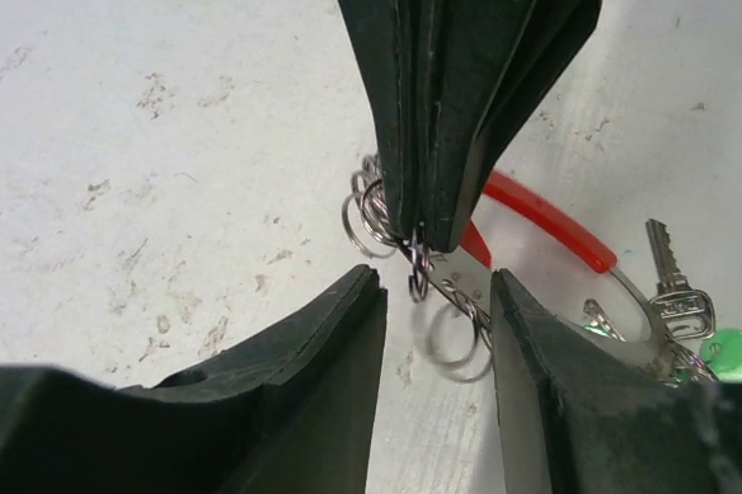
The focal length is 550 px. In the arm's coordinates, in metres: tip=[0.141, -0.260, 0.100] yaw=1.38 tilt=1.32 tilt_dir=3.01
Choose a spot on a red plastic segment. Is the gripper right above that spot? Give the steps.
Red plastic segment: at (505, 189)
Spot straight below the gripper: (491, 345)
Error right in the picture ≈ 0.008 m
Error up in the picture ≈ 0.070 m
Picture right, in the arm's axes = (cos(yaw), sin(yaw)) = (cos(1.38), sin(1.38)) = (0.190, 0.982)
Picture up, in the arm's axes = (-sin(yaw), cos(yaw)) = (-0.982, 0.190)
Move = error right · picture right + error up · picture up = 0.008 · (0.190, 0.982) + 0.070 · (-0.982, 0.190) = (-0.067, 0.021) m
New position = tip + move = (0.141, -0.260) + (-0.067, 0.021) = (0.074, -0.239) m
Distance to move = √((-0.067)² + 0.021²) = 0.070 m
Lined up (within 0.02 m)? 0.070 ≥ 0.02, so no
